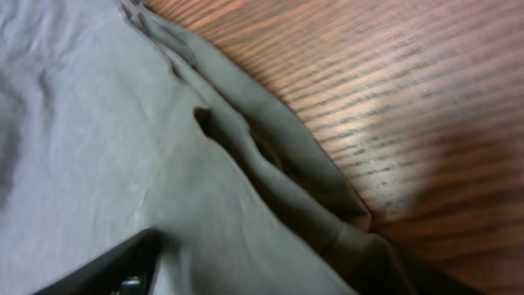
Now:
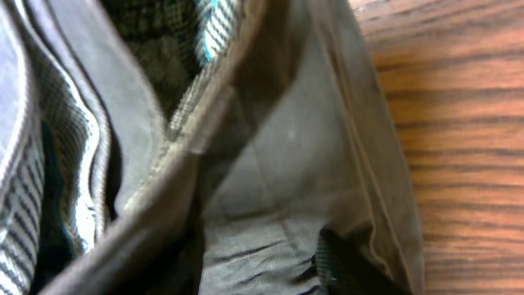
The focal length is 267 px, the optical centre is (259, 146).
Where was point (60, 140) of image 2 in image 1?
out of view
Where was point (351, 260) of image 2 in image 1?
on the gripper
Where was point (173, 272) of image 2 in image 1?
on the gripper
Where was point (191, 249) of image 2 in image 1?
on the gripper
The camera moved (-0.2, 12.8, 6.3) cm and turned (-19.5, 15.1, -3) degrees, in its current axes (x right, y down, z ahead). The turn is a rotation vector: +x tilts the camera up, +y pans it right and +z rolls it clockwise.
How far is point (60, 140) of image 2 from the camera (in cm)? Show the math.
Same point in image 1: out of view, so can't triangulate
Depth ≈ 11.2 cm
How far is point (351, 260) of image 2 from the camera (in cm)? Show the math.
Same point in image 1: it moves with the camera, so can't triangulate
Depth ≈ 6.8 cm
